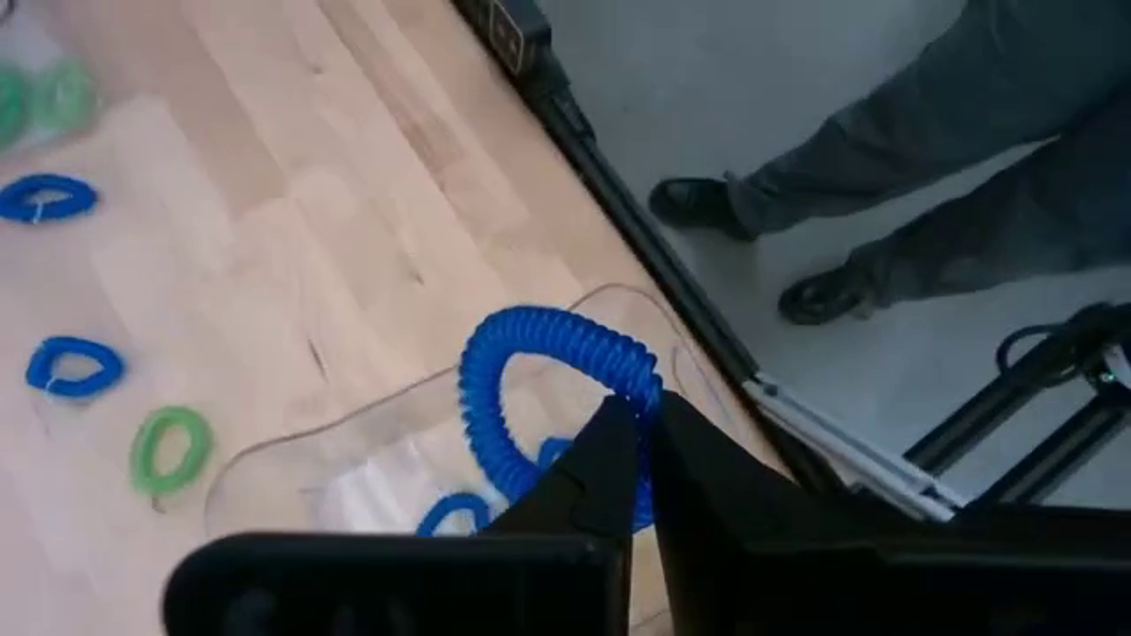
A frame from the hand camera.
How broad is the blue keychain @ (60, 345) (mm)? Approximately 38 millimeters.
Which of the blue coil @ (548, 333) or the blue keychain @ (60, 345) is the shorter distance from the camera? I'd say the blue coil.
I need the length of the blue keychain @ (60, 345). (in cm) close to 5.8 centimeters
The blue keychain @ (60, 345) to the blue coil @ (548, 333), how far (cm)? ~42.5 centimeters
